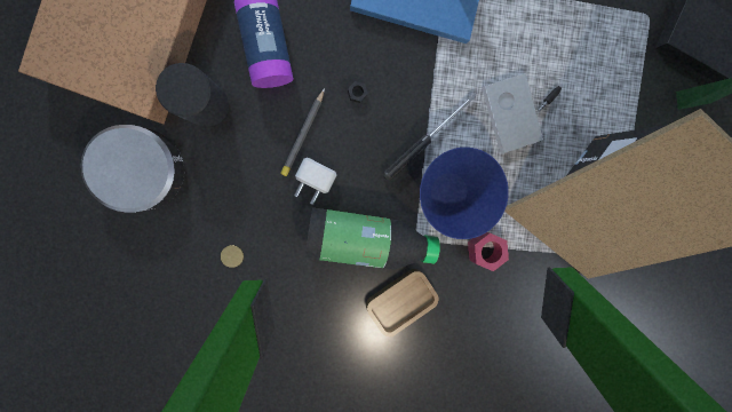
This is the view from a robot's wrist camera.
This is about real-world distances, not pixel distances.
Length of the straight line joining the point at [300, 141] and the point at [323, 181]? 2.0 inches.
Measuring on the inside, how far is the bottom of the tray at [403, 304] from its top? 0.3 inches.
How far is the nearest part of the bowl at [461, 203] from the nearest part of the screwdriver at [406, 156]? 1.1 inches.
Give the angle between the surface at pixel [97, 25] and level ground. 0 deg.
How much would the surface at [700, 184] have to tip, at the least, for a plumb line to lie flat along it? 33 deg.
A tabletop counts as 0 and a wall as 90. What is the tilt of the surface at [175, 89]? 0 deg.
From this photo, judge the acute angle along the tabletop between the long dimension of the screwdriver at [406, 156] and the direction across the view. 42 deg.
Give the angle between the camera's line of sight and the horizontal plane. 82 deg.
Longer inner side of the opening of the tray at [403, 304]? 2.7 inches.
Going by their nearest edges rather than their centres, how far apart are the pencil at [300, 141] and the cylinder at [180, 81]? 3.0 inches.
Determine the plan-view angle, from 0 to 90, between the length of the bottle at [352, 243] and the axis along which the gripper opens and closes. 12 deg.
